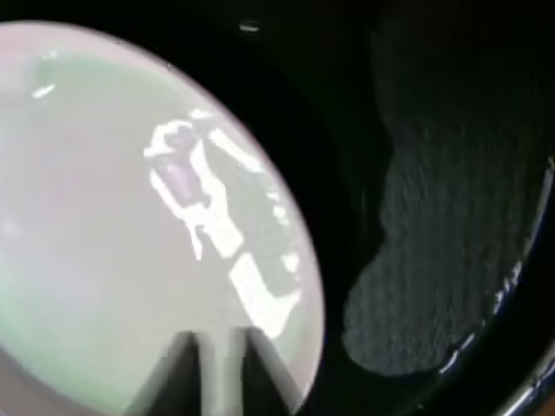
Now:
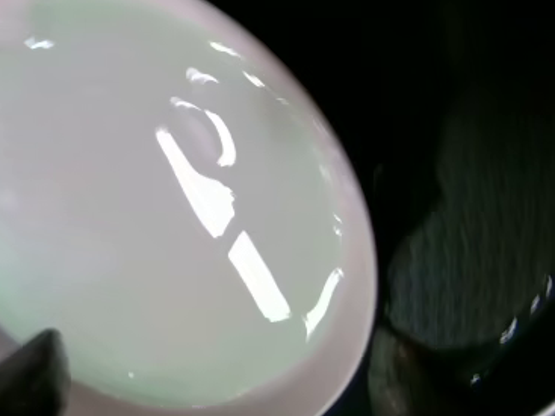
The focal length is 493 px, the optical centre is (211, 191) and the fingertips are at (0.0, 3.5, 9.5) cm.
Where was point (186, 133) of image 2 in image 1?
[167, 174]
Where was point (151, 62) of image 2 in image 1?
[133, 115]
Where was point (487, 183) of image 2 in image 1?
[424, 230]
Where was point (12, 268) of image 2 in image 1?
[13, 288]
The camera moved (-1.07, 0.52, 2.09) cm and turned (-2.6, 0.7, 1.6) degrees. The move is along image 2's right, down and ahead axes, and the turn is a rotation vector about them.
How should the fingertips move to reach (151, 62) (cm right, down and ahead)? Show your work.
Same point in image 1: (133, 115)
Lens distortion: small
Corrected for the turn = (133, 115) rotated by (2.6, -0.7, -1.6) degrees = (124, 94)
Parallax in y = 94 - 62 = 32 px
Pixels from centre = 94 - 191 = -97 px
Depth = (focal length · move down - pixels from centre · move ahead) / parallax = (493 · 0.52 - (-97) · 2.09) / 32 = (256.36 - (-202.73)) / 32 = 459.09 / 32 = 14.3 cm
Right of the camera = (x - centre x) · depth / focal length = (151 - 211) · 14.3 / 493 = -1.7 cm
Down from the camera = (y - centre y) · depth / focal length = (62 - 191) · 14.3 / 493 = -3.7 cm
From the fingertips = (right, down, depth) - fingertips = (-1.7, -3.7, 14.3) - (0.0, 3.5, 9.5) = (-1.7, -7.2, 4.8) cm
Would the fingertips close on that exact spot? no
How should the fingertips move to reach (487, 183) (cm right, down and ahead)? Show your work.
Same point in image 1: (424, 230)
Lens distortion: small
Corrected for the turn = (424, 230) rotated by (2.6, -0.7, -1.6) degrees = (417, 202)
Parallax in x = 417 - 487 = -70 px
Pixels from centre = 417 - 211 = 206 px
Depth = (focal length · move right - pixels from centre · move ahead) / parallax = (493 · (-1.07) - 206 · 2.09) / (-70) = (-527.51 - 430.54) / (-70) = -958.05 / (-70) = 13.7 cm
Right of the camera = (x - centre x) · depth / focal length = (487 - 211) · 13.7 / 493 = 7.7 cm
Down from the camera = (y - centre y) · depth / focal length = (183 - 191) · 13.7 / 493 = -0.2 cm
From the fingertips = (right, down, depth) - fingertips = (7.7, -0.2, 13.7) - (0.0, 3.5, 9.5) = (7.7, -3.7, 4.2) cm
Would the fingertips close on that exact spot? no
